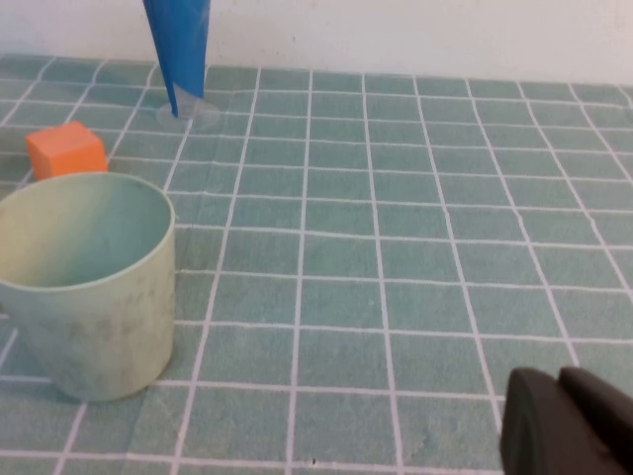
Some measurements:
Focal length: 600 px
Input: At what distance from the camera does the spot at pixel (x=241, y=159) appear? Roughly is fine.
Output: Seen from the camera, the spot at pixel (x=241, y=159) lies at a depth of 38 cm.
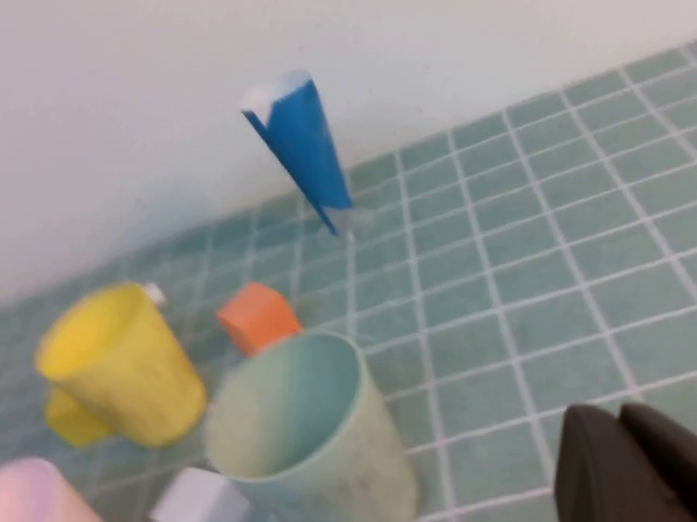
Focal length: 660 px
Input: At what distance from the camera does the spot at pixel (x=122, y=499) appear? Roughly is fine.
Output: Seen from the camera, the spot at pixel (x=122, y=499) lies at a depth of 38 cm.
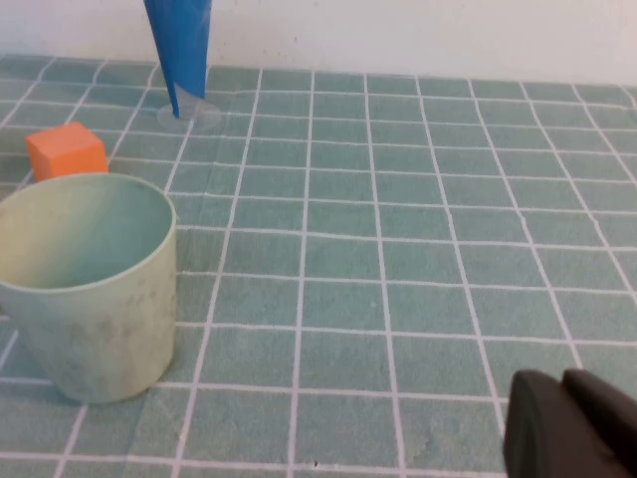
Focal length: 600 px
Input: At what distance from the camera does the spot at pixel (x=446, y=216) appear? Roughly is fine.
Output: Seen from the camera, the spot at pixel (x=446, y=216) lies at a depth of 35 cm.
